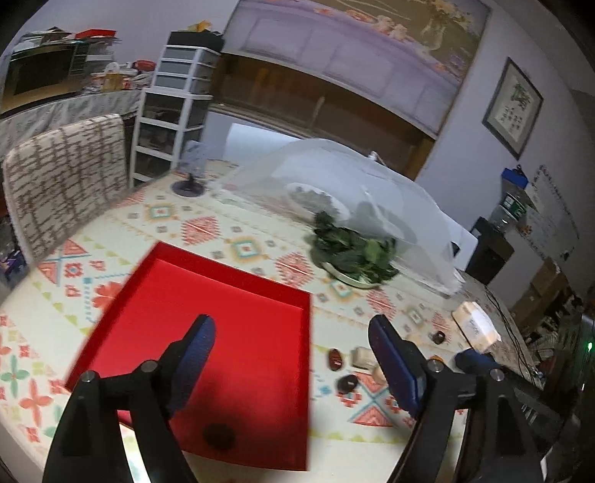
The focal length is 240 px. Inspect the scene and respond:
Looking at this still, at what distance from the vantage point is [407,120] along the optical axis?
1.21m

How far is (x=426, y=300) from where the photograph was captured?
20.05 inches

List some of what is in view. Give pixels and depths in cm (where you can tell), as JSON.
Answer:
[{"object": "patterned tablecloth", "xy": [218, 228], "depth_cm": 42.4}, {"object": "mesh food cover", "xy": [333, 178]}]

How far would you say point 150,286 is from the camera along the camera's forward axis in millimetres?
261

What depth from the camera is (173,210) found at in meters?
0.41

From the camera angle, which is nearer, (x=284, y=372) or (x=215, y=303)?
(x=284, y=372)

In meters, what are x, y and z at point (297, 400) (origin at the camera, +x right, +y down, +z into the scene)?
(0.001, 0.177, 0.220)

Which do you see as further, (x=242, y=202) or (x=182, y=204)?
(x=242, y=202)

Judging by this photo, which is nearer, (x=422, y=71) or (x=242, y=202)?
(x=242, y=202)

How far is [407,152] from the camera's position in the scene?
1.45 m

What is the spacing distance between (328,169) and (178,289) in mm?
472

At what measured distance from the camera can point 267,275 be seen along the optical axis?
1.231ft

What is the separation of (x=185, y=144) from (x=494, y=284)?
259.5 cm

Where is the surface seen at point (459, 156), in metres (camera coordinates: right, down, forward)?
(1.113, -0.598, 1.263)

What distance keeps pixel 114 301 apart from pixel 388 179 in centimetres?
63.9

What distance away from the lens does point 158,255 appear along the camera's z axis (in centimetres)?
29.8

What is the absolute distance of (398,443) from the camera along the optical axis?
0.656 ft

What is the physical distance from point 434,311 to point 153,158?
1654mm
